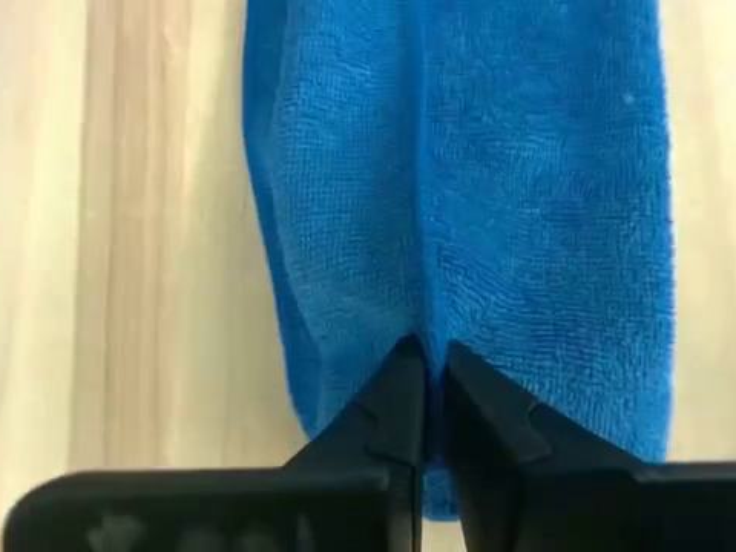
Q: how far is it the point at column 164, row 204 to the point at column 511, row 333
Measure in centimetres.
A: 10.2
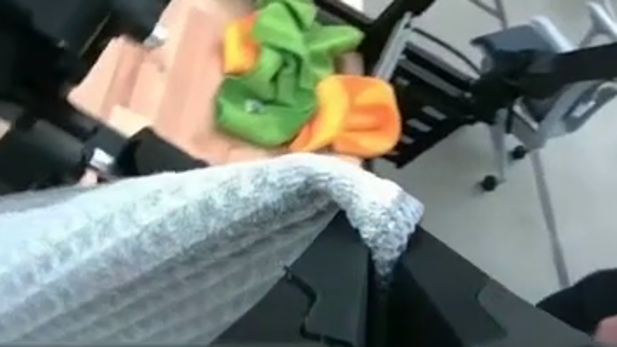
Q: how far is it the point at column 543, row 54 to the point at column 475, row 115
Measure in centimetres.
A: 16.4
